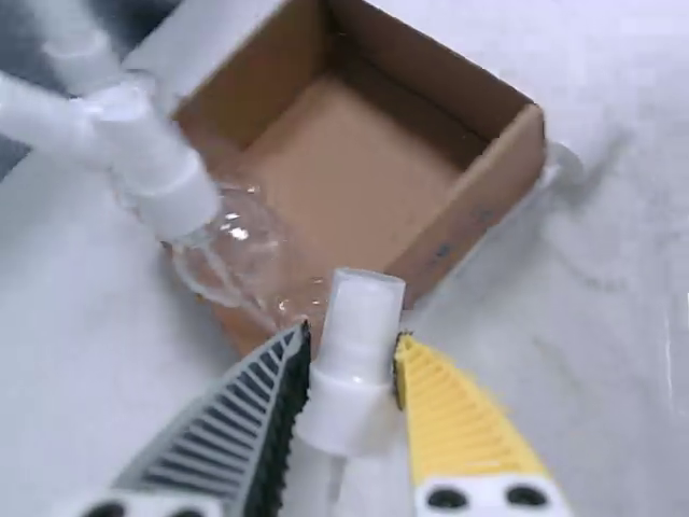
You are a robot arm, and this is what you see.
Give me the range from the camera to the spot at (426,19). (Unit: cm) Answer in a sentence. From where the picture was taken, the spot at (426,19) is about 30.4 cm away.
Give me the range from the camera to the spot at (459,458). (Unit: cm) Answer in a sentence. From where the picture was taken, the spot at (459,458) is about 8.9 cm away.
Give me the range from the camera to the spot at (272,151). (Unit: cm) Answer in a sentence. From where the picture was taken, the spot at (272,151) is about 30.0 cm away.
Give me the range from the camera to the spot at (390,116). (Unit: cm) Answer in a sentence. From where the picture was taken, the spot at (390,116) is about 28.4 cm away.
Give me the range from the camera to the spot at (14,299). (Unit: cm) Answer in a sentence. From where the picture was taken, the spot at (14,299) is about 31.8 cm away.
